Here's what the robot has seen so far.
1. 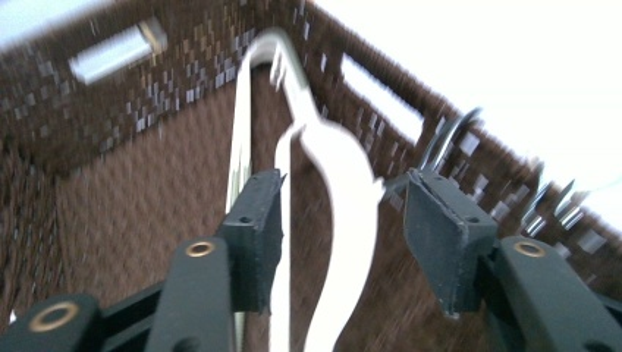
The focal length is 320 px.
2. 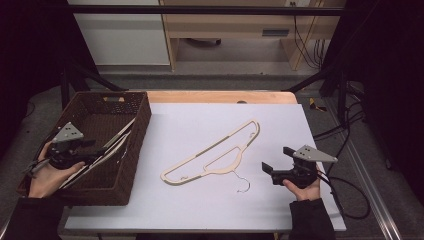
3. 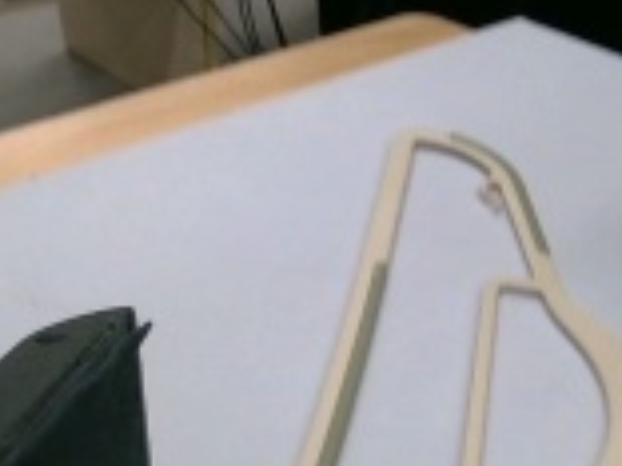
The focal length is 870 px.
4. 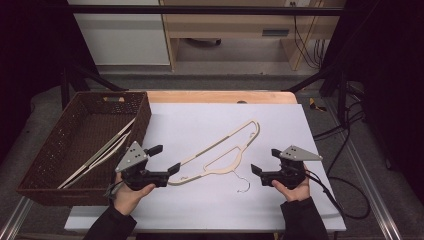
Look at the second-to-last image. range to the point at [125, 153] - 477 millimeters
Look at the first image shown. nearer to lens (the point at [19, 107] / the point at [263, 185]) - the point at [263, 185]
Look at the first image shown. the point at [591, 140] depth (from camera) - 251 millimeters
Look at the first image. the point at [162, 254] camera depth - 259 millimeters
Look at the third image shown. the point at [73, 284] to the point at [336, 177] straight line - 149 millimeters
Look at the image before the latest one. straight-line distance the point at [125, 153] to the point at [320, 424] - 227 millimeters
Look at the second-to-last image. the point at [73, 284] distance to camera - 379 millimeters
